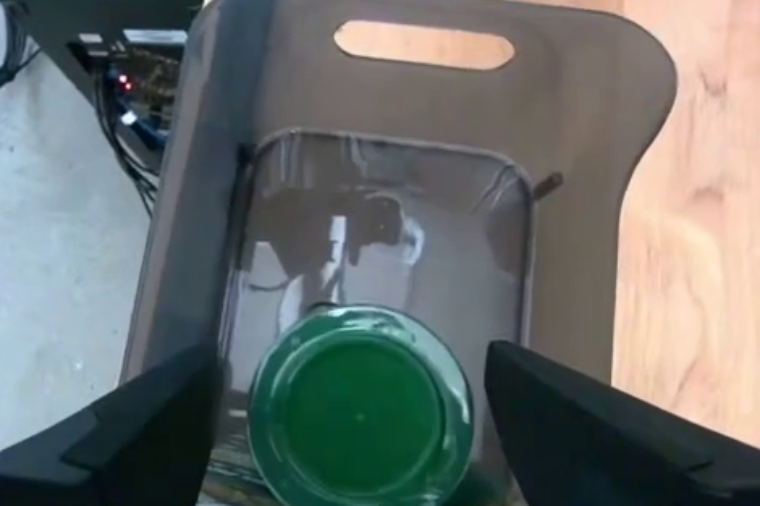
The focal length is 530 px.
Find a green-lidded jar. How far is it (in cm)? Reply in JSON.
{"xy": [359, 414], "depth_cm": 9.4}
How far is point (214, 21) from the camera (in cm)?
14.9
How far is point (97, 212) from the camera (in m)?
1.09
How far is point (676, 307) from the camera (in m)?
0.21
